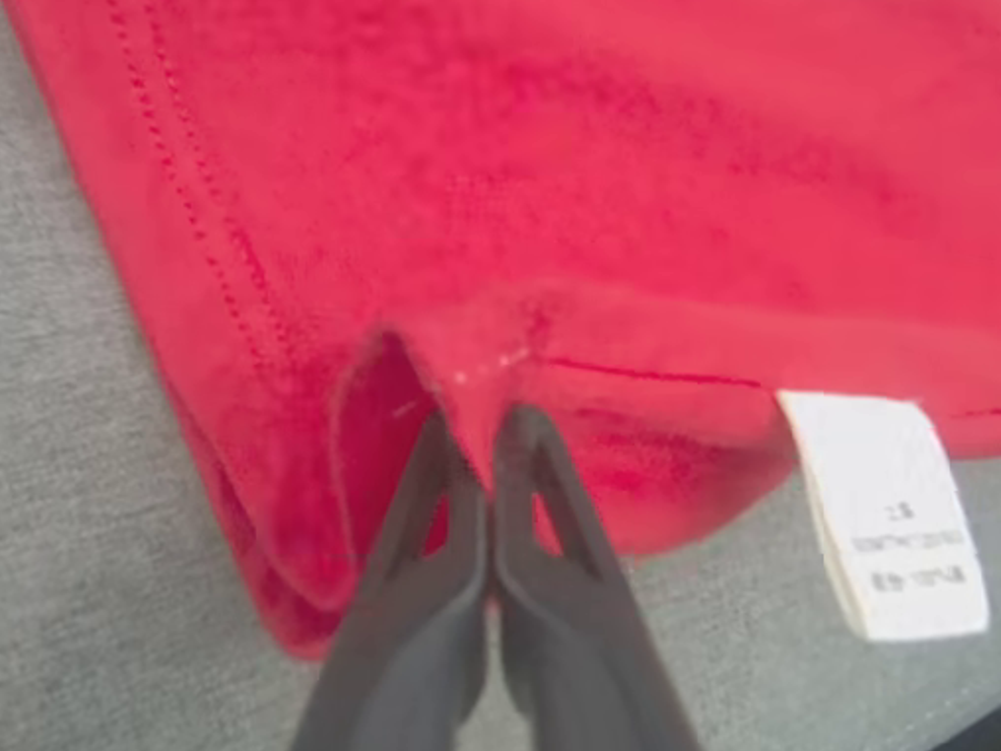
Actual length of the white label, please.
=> 3.1 cm
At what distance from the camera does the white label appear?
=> 11.5 cm
